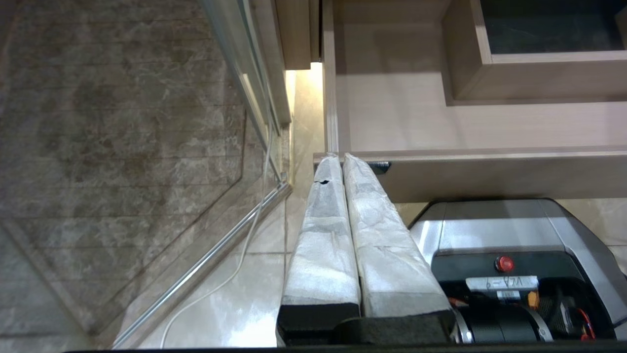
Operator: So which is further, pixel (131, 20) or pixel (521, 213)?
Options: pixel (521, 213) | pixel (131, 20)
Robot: pixel (131, 20)
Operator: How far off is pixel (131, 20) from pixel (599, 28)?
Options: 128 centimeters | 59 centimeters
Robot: 128 centimeters
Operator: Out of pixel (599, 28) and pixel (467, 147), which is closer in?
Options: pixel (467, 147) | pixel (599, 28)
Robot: pixel (467, 147)
